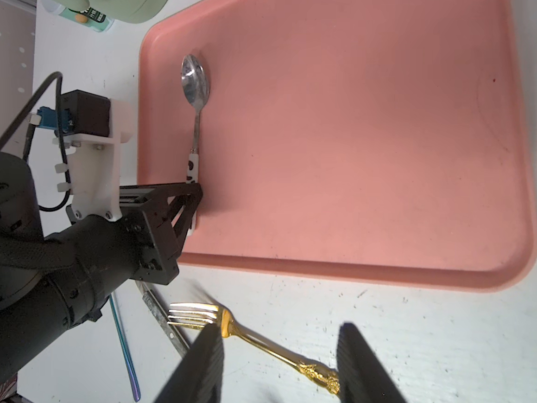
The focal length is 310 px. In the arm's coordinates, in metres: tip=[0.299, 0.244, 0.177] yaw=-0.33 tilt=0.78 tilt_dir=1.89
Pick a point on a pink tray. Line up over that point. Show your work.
Pink tray: pixel (367, 177)
Spot straight below the gripper: (391, 260)
Offset right in the picture: about -0.015 m
Offset up in the picture: about 0.060 m
Picture right, in the arm's axes = (cos(yaw), sin(yaw)) = (cos(-0.33), sin(-0.33)) = (0.946, -0.324)
Picture up, in the arm's axes = (-sin(yaw), cos(yaw)) = (0.324, 0.946)
Move = offset right * picture right + offset up * picture up = -0.015 * (0.946, -0.324) + 0.060 * (0.324, 0.946) = (0.005, 0.062) m
Target = tip + move = (0.299, 0.244) + (0.005, 0.062) = (0.304, 0.306) m
Length of the move = sqrt(0.005^2 + 0.062^2) = 0.062 m
Lined up to begin with (within 0.02 m)? 0.062 >= 0.02, so no
